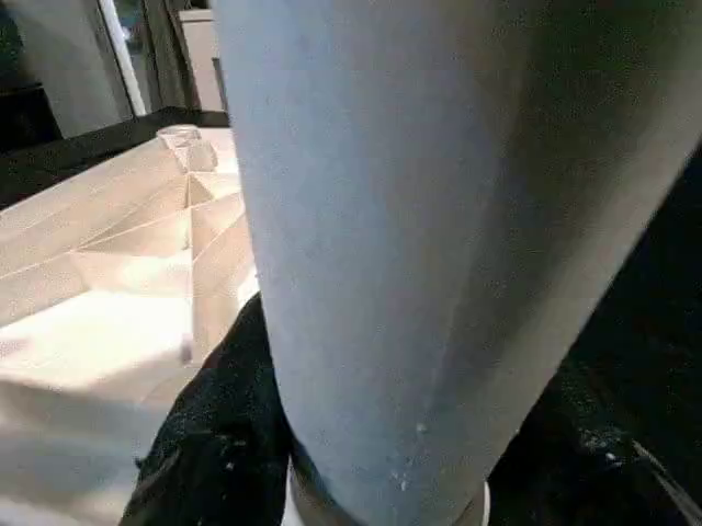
**Quick one: depth of the surface at <249, 56>? Give it in cm. No need to be exact.**
4cm

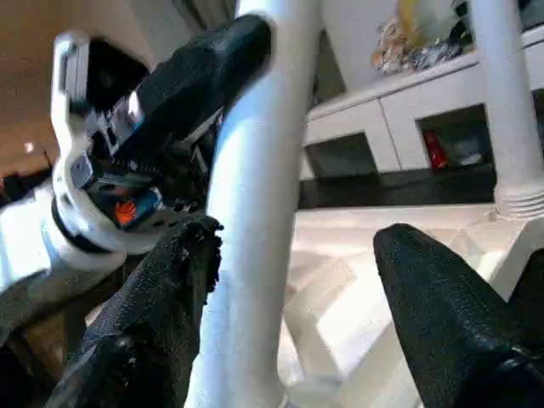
**Quick one: depth of the surface at <376, 295>? Give it in cm. No need to be exact.**
37cm

